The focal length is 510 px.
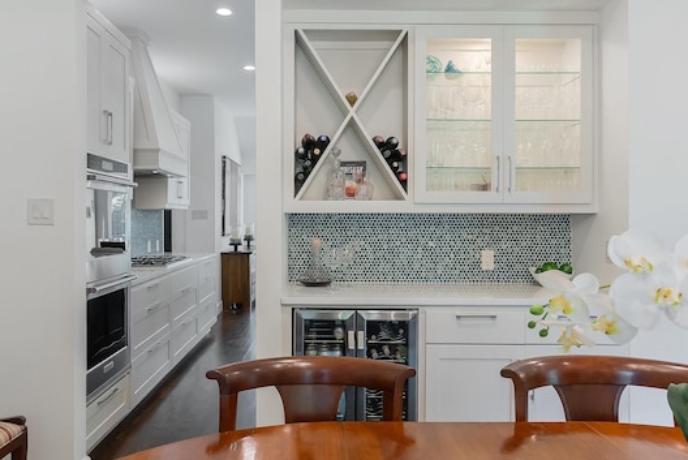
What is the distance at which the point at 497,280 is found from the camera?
2.97 meters

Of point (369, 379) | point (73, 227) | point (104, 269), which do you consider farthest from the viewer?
point (104, 269)

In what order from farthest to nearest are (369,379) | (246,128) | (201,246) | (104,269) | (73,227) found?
(246,128) > (201,246) > (104,269) > (73,227) > (369,379)

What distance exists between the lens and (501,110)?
2643 mm

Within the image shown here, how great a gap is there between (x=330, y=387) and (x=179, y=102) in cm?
571

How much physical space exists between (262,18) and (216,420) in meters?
2.38

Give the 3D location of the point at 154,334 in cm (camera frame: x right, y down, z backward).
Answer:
(-138, 76, -367)

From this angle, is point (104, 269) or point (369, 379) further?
point (104, 269)

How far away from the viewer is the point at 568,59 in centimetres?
273

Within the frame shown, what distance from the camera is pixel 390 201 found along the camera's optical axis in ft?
8.87

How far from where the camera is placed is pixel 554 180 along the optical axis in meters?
2.75

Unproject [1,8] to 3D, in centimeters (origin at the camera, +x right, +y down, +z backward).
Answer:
(-156, -101, -224)

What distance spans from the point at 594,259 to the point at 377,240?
1.16 m

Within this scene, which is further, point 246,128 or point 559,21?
point 246,128

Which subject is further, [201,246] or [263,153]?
[201,246]

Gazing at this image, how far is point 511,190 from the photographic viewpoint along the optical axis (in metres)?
2.64

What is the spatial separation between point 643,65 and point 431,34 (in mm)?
1007

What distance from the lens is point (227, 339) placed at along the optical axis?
5348 mm

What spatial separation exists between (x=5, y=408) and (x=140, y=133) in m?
2.43

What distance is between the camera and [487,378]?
2405 mm

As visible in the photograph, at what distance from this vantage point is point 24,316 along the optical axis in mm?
2292

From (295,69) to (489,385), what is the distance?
6.23 ft

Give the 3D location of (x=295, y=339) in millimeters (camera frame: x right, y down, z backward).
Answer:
(-233, 518, -2416)
